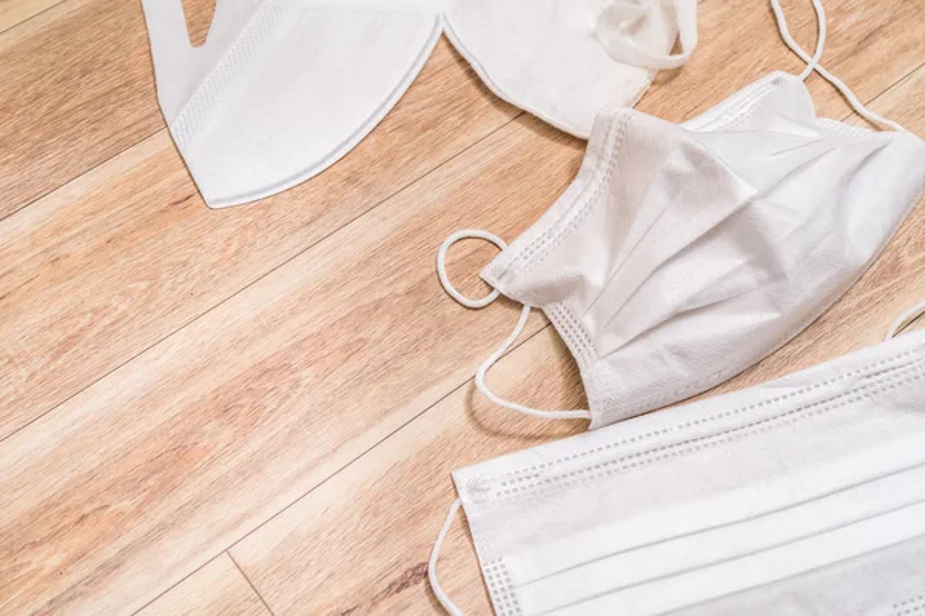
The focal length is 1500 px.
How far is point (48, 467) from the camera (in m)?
0.453
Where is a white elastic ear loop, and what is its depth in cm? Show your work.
Position in the image: (506, 342)
Endpoints: (450, 236), (540, 418)
Apparent size = sqrt((540 - 450)^2 + (418 - 236)^2) = 203 px
True size: about 6.5 cm
Distance = focal length * true size / apparent size = 1500 * 6.5 / 203 = 48.0 cm
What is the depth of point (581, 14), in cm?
51.2
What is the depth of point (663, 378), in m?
0.456
